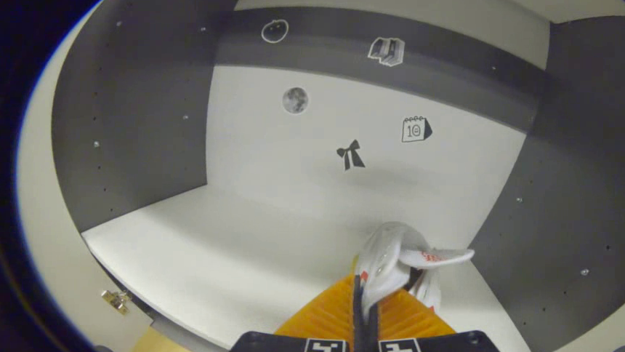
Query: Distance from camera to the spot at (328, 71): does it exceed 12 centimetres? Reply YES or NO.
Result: YES.
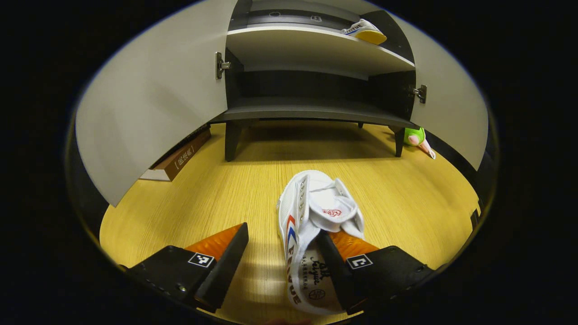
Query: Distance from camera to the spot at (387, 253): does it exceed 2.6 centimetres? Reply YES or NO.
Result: YES.
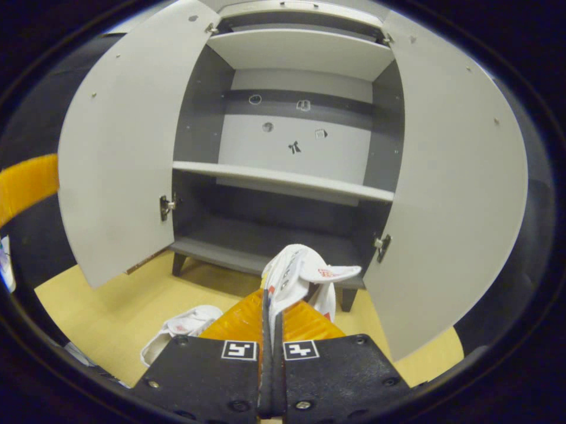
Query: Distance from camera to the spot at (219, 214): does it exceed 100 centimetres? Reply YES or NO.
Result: NO.
